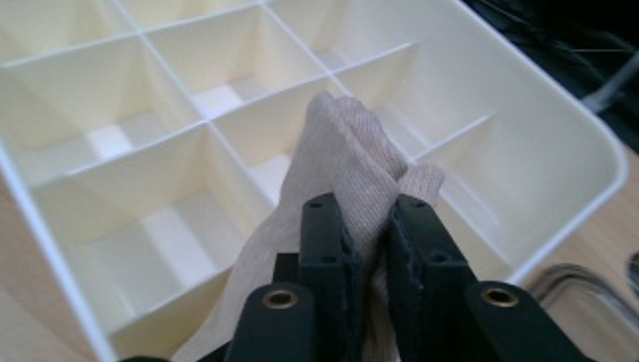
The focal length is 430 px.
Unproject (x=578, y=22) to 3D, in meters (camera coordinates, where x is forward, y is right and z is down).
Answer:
(2.091, 1.260, -0.768)

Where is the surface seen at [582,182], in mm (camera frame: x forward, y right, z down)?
(189, 117, 1)

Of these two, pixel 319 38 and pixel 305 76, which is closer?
pixel 305 76

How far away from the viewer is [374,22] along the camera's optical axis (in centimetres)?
25.5

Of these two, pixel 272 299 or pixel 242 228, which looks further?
pixel 242 228

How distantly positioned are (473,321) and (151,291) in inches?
5.88

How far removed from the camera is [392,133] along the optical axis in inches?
10.10

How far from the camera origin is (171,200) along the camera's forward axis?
7.83 inches

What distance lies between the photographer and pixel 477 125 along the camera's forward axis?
0.219m

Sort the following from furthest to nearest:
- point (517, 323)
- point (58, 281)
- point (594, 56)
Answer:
1. point (594, 56)
2. point (58, 281)
3. point (517, 323)

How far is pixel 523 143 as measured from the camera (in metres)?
0.213

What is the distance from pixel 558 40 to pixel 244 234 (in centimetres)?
230.8

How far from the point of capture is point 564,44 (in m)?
2.045

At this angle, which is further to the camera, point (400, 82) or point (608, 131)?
point (400, 82)

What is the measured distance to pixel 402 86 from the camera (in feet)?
0.849

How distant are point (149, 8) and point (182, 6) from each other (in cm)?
2.0

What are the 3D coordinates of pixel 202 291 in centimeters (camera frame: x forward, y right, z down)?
(13.8, -3.8, 3.6)

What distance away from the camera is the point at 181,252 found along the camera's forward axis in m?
0.190

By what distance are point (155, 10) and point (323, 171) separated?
18.0cm

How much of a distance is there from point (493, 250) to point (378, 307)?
0.093 m

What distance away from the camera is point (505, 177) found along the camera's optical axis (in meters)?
0.228

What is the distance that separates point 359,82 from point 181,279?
0.135 m

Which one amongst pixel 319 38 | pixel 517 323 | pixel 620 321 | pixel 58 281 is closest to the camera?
pixel 517 323
